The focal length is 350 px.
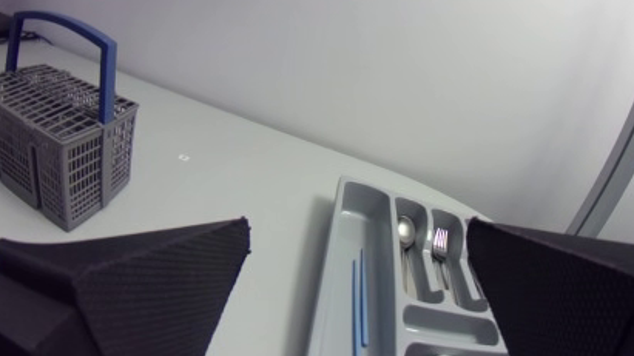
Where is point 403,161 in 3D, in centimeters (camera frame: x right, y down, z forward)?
(20.5, -3.9, 81.6)

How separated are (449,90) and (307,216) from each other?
444 mm

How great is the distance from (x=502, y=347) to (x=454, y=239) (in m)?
0.23

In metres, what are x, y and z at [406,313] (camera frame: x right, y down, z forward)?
(0.095, 0.154, 0.363)

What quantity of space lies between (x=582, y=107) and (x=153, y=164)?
954 mm

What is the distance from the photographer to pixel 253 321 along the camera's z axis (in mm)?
337

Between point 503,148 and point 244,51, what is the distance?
66.1 cm

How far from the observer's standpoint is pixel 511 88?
2.305 ft

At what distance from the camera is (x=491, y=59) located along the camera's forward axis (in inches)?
26.83

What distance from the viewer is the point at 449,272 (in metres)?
0.50

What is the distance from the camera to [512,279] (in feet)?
0.24

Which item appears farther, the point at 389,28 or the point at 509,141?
the point at 509,141

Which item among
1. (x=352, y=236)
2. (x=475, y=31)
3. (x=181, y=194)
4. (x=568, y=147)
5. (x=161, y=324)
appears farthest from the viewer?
(x=568, y=147)

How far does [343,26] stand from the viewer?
0.70 m

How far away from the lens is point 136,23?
75.0 centimetres

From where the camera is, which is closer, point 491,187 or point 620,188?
point 620,188

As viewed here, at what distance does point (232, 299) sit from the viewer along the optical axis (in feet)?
1.16
